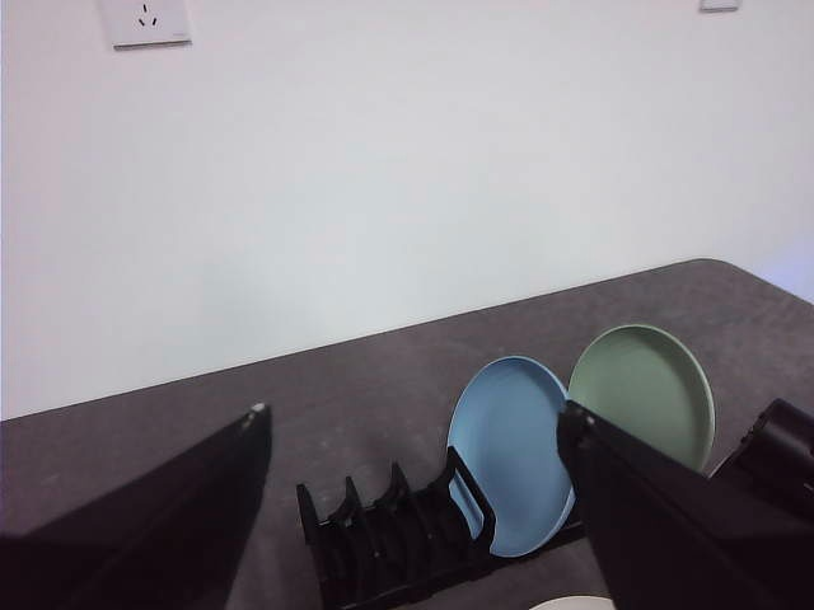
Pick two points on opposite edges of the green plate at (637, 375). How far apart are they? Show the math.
True span ~ 16.6 cm
Edge pixels: (588, 348), (713, 420)
Apparent span = sqrt((713 - 588)**2 + (420 - 348)**2) = 144 px
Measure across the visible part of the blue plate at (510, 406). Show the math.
True span ~ 19.8 cm
Edge pixels: (503, 359), (516, 556)
Apparent span = sqrt((516 - 503)**2 + (556 - 359)**2) = 197 px
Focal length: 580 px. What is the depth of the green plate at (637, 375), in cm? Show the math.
Distance = focal length * true span / apparent span = 580 * 16.6 / 144 = 66.9 cm
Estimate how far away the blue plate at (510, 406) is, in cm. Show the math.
Distance = focal length * true span / apparent span = 580 * 19.8 / 197 = 58.3 cm
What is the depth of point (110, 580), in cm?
7.4
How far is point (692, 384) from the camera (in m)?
0.60
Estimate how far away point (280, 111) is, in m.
0.77
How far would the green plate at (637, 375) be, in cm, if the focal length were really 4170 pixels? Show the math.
Distance = focal length * true span / apparent span = 4170 * 16.6 / 144 = 480.7 cm
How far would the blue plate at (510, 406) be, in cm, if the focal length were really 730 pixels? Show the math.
Distance = focal length * true span / apparent span = 730 * 19.8 / 197 = 73.4 cm
